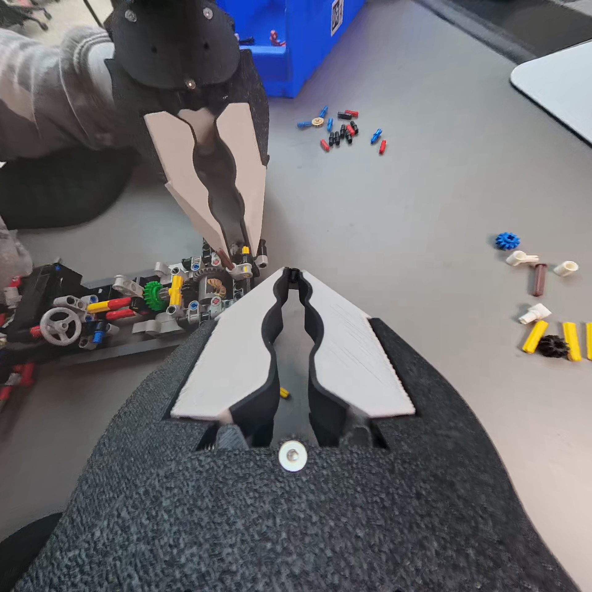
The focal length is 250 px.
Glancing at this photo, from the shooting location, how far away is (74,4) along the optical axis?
2.99 meters

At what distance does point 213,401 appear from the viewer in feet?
0.22

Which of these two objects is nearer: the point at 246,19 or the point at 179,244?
the point at 179,244

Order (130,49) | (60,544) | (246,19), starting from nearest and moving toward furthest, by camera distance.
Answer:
(60,544), (130,49), (246,19)

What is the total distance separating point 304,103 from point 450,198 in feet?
0.69

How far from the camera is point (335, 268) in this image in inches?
7.78

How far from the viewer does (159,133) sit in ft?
0.51

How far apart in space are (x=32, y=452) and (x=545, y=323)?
0.35 m

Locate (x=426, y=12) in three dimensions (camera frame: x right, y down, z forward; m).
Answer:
(0.183, -0.396, 0.347)

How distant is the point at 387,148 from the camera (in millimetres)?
246

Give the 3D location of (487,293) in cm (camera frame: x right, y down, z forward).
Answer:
(13.2, -0.2, 17.1)

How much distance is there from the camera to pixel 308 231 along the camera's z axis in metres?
0.22

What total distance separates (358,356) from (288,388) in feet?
0.32

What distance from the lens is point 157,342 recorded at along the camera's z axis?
0.18 metres

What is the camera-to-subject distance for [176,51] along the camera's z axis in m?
0.15

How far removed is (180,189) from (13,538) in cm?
22.2

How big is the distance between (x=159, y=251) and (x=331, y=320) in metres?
0.21

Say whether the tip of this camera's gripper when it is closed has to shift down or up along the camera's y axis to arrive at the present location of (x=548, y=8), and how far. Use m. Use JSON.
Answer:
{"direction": "up", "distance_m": 0.338}

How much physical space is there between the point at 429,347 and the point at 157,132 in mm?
221

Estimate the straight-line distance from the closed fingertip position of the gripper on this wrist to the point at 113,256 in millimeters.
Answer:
200

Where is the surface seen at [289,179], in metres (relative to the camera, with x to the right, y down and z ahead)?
(-0.006, -0.117, 0.249)

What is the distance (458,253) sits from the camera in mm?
187

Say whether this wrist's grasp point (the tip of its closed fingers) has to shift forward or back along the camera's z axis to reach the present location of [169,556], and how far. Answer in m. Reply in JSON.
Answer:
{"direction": "back", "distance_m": 0.113}

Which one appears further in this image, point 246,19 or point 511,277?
point 246,19

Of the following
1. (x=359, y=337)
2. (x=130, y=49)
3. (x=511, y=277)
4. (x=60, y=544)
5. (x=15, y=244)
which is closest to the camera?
(x=60, y=544)

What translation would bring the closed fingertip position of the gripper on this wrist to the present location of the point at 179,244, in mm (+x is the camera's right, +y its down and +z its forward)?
(-109, -34, 82)

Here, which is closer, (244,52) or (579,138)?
(244,52)
